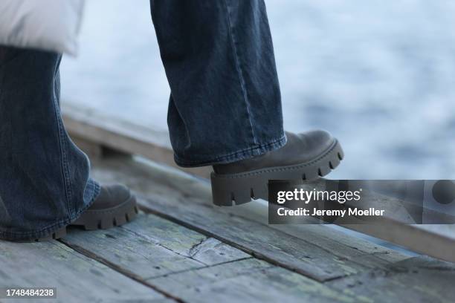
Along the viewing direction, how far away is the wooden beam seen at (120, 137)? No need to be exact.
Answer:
Around 2.8 m
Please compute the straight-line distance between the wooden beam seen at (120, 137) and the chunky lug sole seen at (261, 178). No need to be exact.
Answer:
Around 0.7 m
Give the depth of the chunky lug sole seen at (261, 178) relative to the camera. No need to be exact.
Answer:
Around 2.2 m
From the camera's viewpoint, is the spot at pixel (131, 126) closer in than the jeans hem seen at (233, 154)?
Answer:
No
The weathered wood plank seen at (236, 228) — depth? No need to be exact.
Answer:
Around 2.3 m
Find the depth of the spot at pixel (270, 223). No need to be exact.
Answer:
Around 2.3 m
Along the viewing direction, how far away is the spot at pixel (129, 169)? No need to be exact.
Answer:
Around 2.8 m
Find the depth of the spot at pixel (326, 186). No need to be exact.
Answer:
Around 2.2 m
